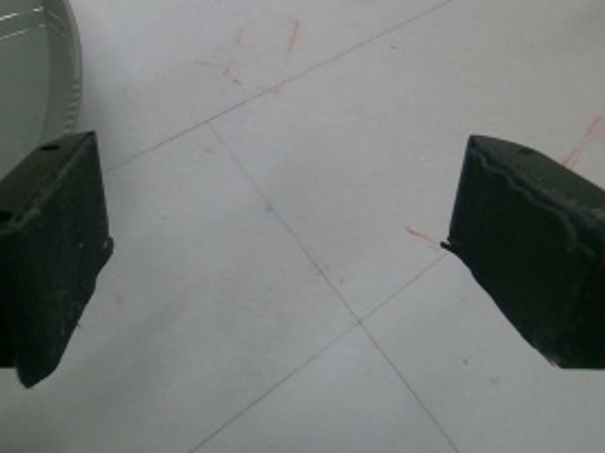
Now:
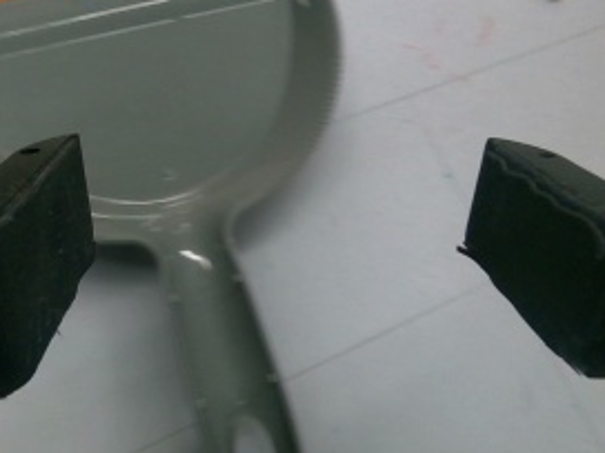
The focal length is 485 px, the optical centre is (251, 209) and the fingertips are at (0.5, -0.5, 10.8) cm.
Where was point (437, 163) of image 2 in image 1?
[253, 195]
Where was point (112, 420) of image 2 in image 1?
out of view
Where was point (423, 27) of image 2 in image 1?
[219, 40]
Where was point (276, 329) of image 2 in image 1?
out of view
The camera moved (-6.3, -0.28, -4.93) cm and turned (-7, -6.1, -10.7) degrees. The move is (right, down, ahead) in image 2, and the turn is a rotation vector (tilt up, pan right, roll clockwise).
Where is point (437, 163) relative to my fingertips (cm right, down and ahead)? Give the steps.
Match in image 1: (253, 195)
Lens distortion: small
Corrected for the turn = (253, 195) rotated by (7, 6.1, 10.7) degrees = (313, 141)
Disparity in x = 313 - 437 = -124 px
Pixels from centre = 313 - 251 = 62 px
Depth = (focal length × move right - pixels from centre × move ahead) / disparity = (485 × (-6.3) - 62 × (-4.93)) / (-124) = (-3055.5 - (-305.66)) / (-124) = -2749.84 / (-124) = 22.2 cm
Right of the camera = (x - centre x) × depth / focal length = (437 - 251) × 22.2 / 485 = 8.5 cm
Down from the camera = (y - centre y) × depth / focal length = (163 - 209) × 22.2 / 485 = -2.1 cm
From the fingertips = (right, down, depth) - fingertips = (8.5, -2.1, 22.2) - (0.5, -0.5, 10.8) = (8.0, -1.6, 11.4) cm
If I closed now, would that point be between the fingertips? no
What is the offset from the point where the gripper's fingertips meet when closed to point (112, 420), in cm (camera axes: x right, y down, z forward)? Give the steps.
Match in image 1: out of view, so can't triangulate
Estimated depth ≈ 17.5 cm
Right of the camera = (x - centre x) × depth / focal length = (112 - 251) × 17.5 / 485 = -5.0 cm
Down from the camera = (y - centre y) × depth / focal length = (420 - 209) × 17.5 / 485 = 7.6 cm
From the fingertips = (right, down, depth) - fingertips = (-5.0, 7.6, 17.5) - (0.5, -0.5, 10.8) = (-5.5, 8.1, 6.7) cm
If I closed now, would that point be between the fingertips? no
